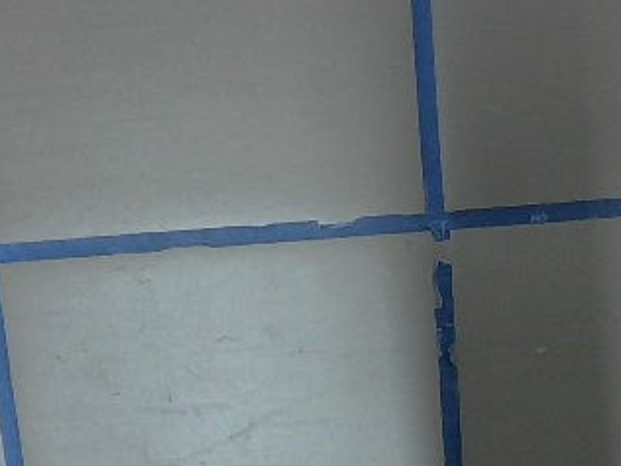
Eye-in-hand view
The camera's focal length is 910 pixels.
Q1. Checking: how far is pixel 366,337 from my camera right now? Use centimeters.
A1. 48.6 cm

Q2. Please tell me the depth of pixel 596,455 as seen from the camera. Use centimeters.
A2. 48.6 cm

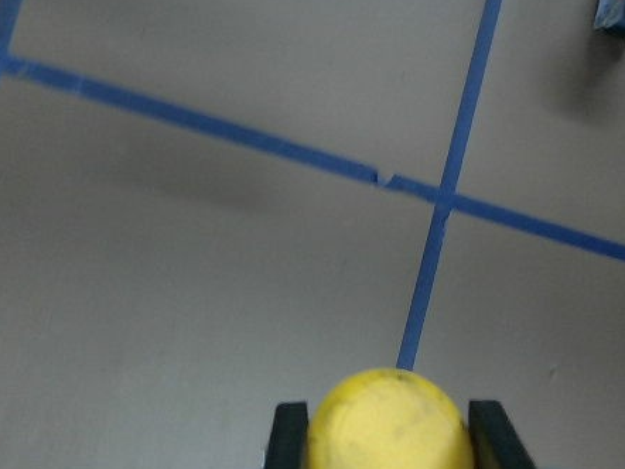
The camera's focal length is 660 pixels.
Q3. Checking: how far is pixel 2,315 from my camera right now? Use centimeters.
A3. 31.4 cm

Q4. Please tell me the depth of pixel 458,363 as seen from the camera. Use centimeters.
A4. 37.8 cm

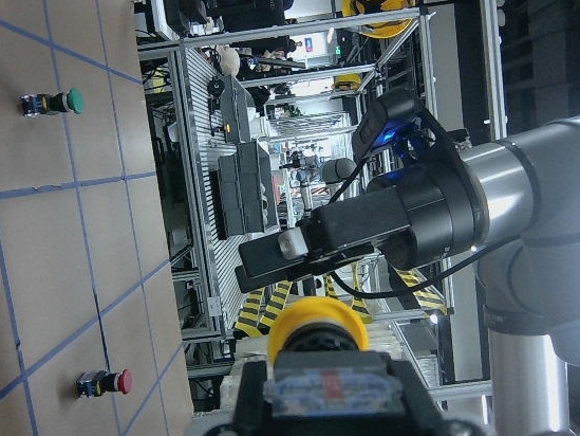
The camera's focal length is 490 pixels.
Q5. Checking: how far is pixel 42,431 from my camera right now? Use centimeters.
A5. 67.5 cm

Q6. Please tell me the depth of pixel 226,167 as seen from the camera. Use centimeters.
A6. 214.1 cm

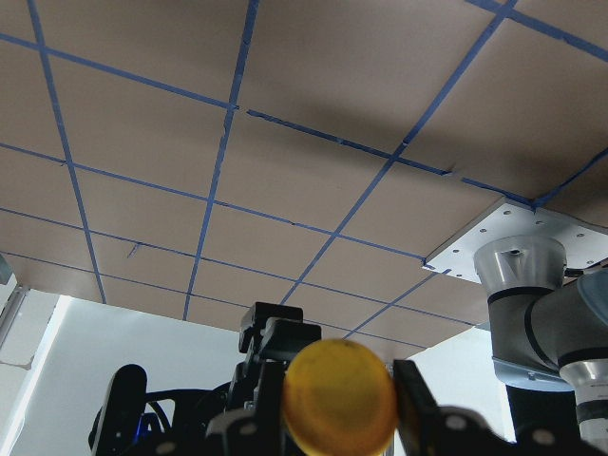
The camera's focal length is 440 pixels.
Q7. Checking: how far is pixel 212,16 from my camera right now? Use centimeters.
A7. 47.8 cm

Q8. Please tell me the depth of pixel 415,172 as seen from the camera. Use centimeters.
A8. 65.9 cm

